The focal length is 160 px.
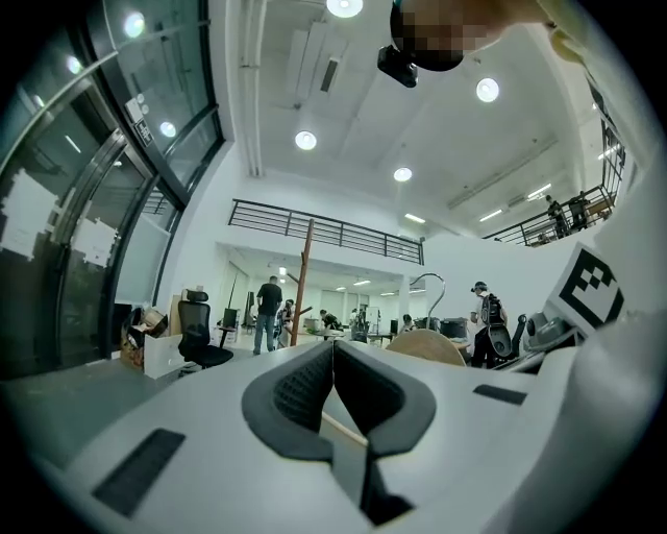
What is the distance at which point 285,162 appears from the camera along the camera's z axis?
442.1 centimetres

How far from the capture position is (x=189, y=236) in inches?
92.46

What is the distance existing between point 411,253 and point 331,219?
3105 millimetres

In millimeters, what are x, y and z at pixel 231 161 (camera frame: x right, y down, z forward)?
(-2540, -2633, 3157)

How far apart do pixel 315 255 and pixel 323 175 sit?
288.5 centimetres

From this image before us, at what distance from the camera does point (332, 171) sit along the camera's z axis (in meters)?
4.805

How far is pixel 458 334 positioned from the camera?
290.9 cm

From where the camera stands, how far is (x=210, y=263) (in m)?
3.400

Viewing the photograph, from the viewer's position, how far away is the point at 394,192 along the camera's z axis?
529.1cm

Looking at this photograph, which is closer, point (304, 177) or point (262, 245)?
point (262, 245)

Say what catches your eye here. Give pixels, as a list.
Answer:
- hanger [428, 346]

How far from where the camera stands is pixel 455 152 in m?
3.437

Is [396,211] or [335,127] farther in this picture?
[396,211]

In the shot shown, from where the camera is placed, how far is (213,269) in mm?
3625

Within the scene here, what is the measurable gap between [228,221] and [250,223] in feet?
2.265

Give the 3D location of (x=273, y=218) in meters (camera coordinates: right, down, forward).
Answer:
(-1.685, -1.338, 4.262)

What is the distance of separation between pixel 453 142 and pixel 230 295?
9.499 meters
